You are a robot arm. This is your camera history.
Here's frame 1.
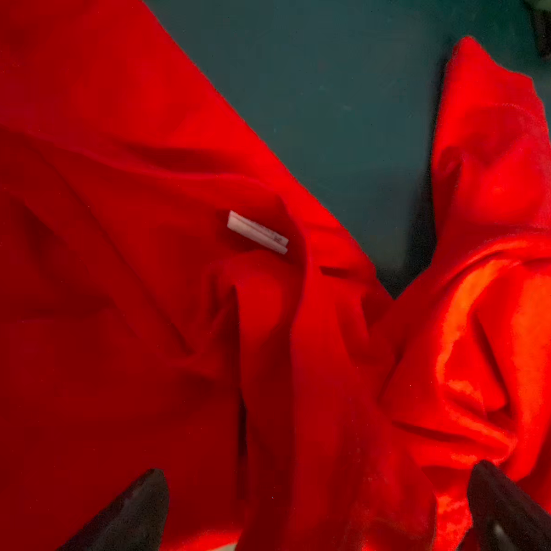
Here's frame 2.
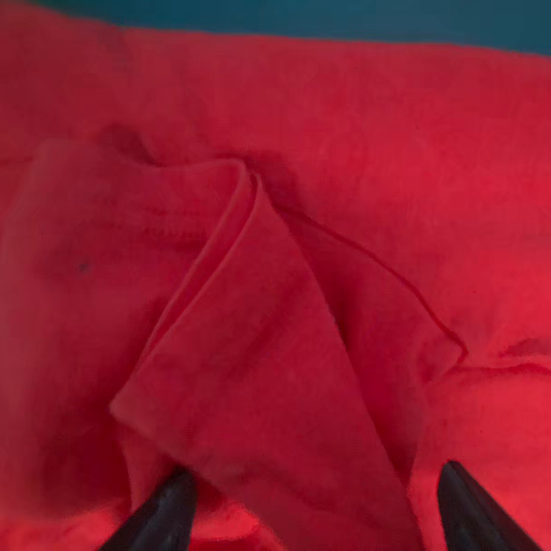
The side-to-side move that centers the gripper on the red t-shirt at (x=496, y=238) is 2.5 in right.
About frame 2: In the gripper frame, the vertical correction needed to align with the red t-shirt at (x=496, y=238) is 2.1 in up.
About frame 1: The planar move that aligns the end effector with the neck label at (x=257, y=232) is 0.9 in left and 1.8 in up.
